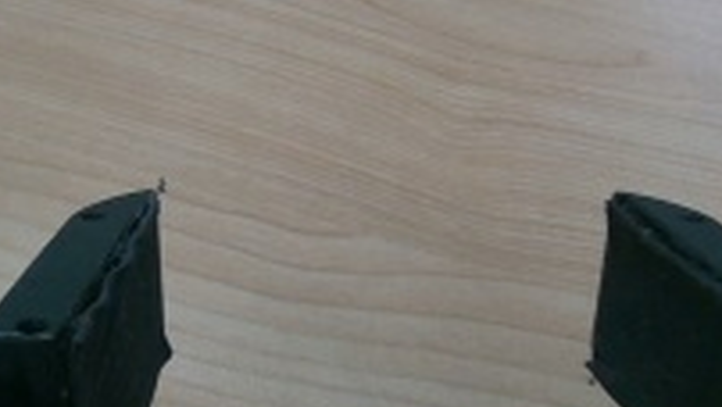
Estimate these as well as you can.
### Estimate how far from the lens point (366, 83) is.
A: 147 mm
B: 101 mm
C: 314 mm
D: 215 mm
D: 215 mm

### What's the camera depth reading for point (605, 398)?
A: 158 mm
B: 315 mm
A: 158 mm

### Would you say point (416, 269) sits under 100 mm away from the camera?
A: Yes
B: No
B: No

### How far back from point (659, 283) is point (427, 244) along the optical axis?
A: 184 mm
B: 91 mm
B: 91 mm

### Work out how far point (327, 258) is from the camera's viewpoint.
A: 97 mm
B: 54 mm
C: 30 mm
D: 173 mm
D: 173 mm

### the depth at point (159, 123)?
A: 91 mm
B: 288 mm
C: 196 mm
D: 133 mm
C: 196 mm

